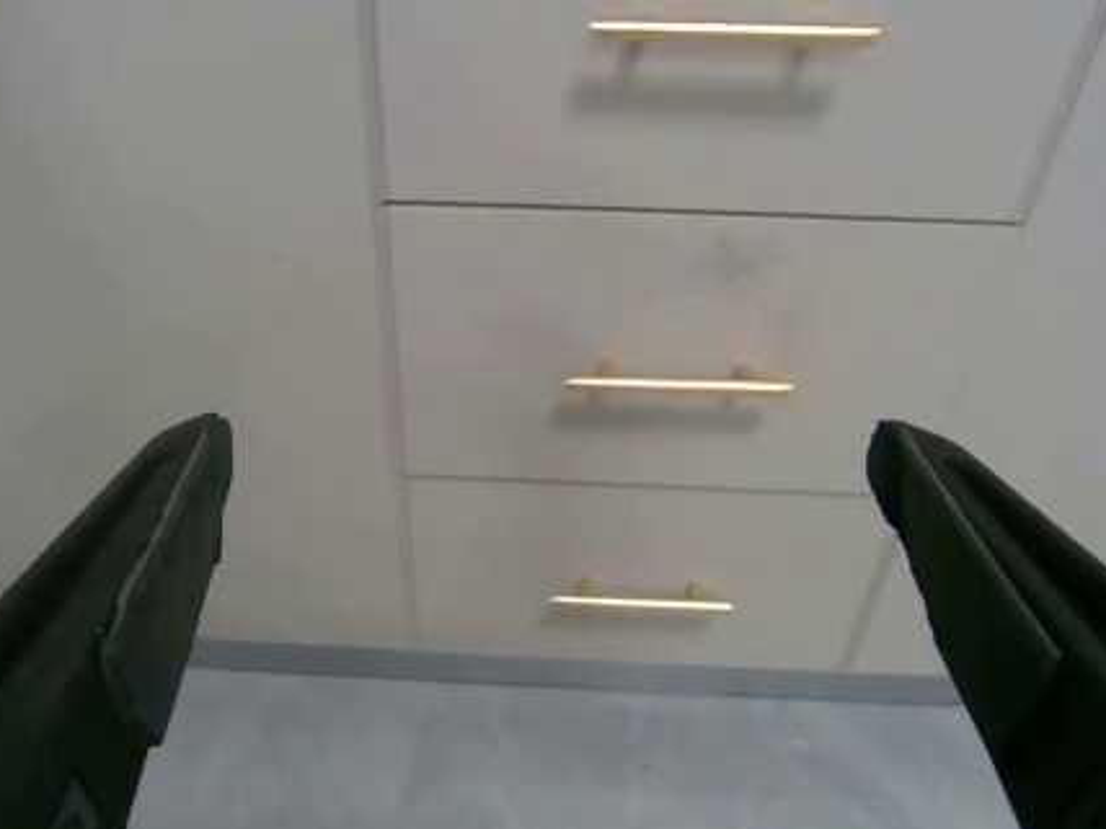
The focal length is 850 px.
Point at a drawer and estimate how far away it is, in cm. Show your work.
Location: (541, 114)
Edge pixels: (383, 109), (1060, 109)
Apparent size = 1060 − 383 = 677 px
Physical size ≈ 39.2 cm
Distance = focal length × physical size / apparent size = 850 × 39.2 / 677 = 49.2 cm
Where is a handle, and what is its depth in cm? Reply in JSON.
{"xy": [742, 386], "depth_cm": 58.4}
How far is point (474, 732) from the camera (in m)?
0.826
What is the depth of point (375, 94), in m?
0.492
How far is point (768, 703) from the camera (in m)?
0.846
